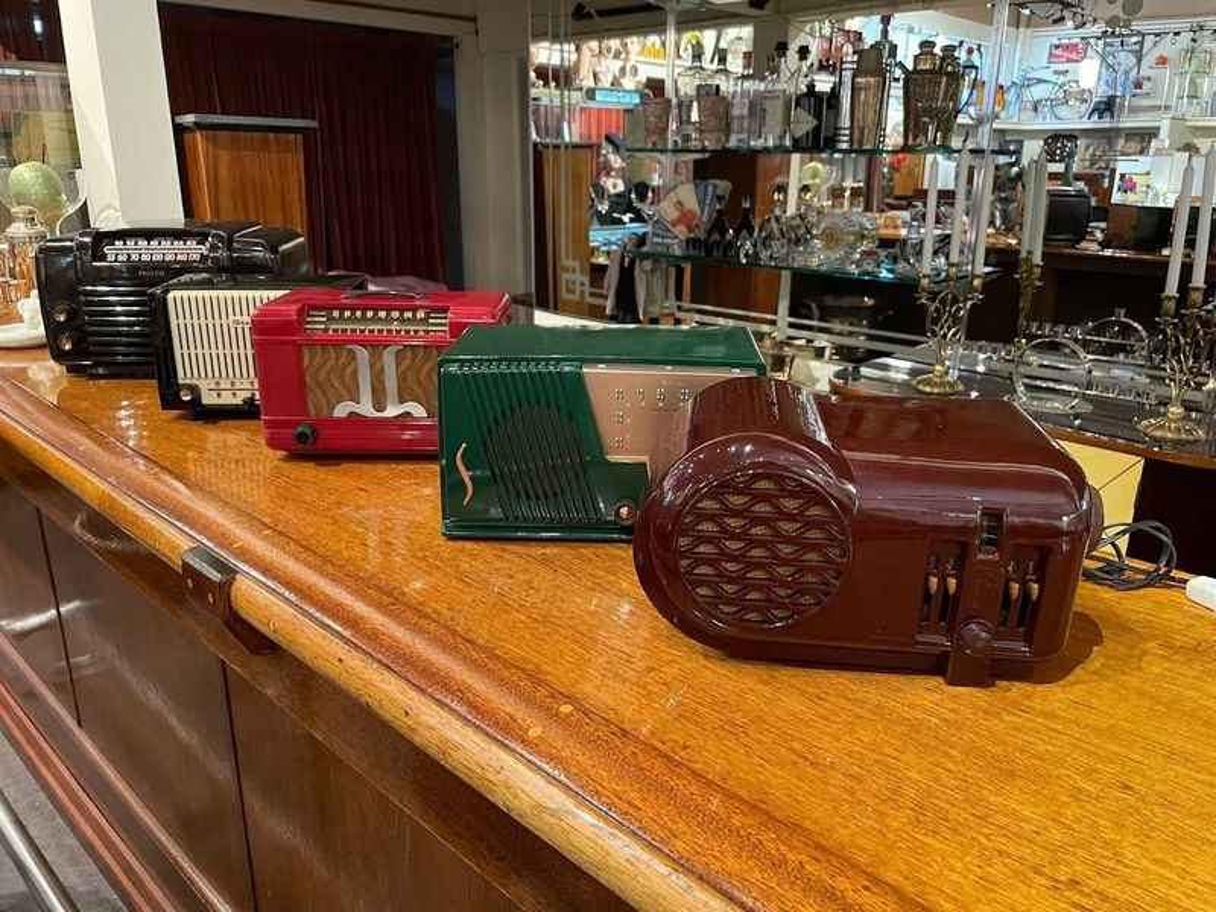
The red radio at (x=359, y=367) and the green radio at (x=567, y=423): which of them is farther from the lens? the red radio
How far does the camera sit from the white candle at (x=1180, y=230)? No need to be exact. approximately 180 cm
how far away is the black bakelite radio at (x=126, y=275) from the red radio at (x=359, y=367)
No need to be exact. approximately 41 cm
